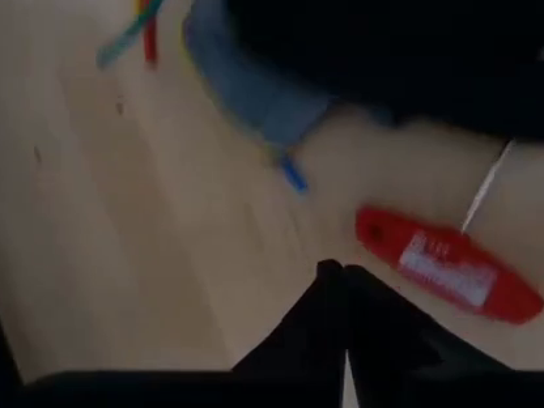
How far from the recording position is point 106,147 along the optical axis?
248mm

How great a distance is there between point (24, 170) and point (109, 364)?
13.3 centimetres

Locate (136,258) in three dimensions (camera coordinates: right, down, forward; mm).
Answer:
(-76, 31, 247)

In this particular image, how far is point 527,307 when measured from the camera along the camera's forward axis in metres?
0.15

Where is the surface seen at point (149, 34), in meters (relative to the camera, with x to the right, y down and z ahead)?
(-0.063, -0.087, 0.226)

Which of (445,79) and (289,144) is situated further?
(289,144)

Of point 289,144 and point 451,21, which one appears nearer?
point 451,21

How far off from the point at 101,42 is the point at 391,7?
6.70 inches

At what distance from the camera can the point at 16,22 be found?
268 mm

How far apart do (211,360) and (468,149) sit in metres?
0.17

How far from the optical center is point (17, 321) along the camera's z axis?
302 millimetres

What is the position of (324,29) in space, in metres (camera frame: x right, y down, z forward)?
(0.019, -0.060, 0.146)

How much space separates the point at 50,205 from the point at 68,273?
0.04m

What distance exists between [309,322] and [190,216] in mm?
162

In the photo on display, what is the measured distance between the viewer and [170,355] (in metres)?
0.24

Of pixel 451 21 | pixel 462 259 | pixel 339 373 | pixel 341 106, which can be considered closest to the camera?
pixel 339 373

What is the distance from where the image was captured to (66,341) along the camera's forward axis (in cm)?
28.3

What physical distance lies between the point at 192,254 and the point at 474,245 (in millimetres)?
140

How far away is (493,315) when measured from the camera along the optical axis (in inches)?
6.21

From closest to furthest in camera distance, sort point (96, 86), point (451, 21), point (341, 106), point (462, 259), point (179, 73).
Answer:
1. point (451, 21)
2. point (462, 259)
3. point (341, 106)
4. point (179, 73)
5. point (96, 86)

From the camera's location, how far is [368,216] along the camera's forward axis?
0.18 m

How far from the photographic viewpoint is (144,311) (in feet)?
0.82

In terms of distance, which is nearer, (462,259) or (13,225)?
(462,259)
